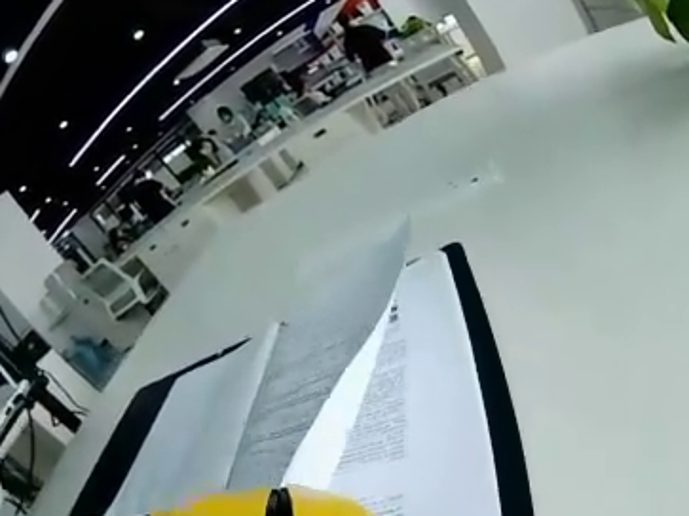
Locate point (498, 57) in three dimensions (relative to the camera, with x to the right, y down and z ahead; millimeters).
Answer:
(1066, -1346, 2307)

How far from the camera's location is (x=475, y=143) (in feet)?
1.86

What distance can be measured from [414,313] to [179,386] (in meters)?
0.32

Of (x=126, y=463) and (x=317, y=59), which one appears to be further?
(x=317, y=59)

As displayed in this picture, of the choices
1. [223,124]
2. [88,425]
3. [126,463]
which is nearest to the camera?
[126,463]

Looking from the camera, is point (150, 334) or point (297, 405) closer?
point (297, 405)

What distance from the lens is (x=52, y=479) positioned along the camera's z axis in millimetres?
438

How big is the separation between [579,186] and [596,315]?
0.17 m

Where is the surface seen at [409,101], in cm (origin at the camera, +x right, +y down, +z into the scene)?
(78.1, -178.5, 430.5)

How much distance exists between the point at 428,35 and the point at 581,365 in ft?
16.28

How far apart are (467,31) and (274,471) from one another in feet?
9.98

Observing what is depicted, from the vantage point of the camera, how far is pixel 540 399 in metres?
0.19

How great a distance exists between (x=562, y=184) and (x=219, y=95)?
6.41 meters

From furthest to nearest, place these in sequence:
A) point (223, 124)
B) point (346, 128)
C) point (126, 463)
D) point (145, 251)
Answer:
point (223, 124)
point (145, 251)
point (346, 128)
point (126, 463)

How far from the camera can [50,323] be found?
3.35 metres

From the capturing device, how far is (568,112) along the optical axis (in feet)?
1.56

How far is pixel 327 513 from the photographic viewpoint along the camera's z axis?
8.6cm

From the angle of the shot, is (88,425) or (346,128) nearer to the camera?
(88,425)

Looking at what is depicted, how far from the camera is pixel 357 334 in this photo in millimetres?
325

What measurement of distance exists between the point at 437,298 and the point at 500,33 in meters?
2.60

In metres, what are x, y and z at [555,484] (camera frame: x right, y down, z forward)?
(0.104, 0.098, 0.147)

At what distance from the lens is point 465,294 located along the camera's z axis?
0.30 m

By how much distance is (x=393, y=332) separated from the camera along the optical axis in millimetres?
301
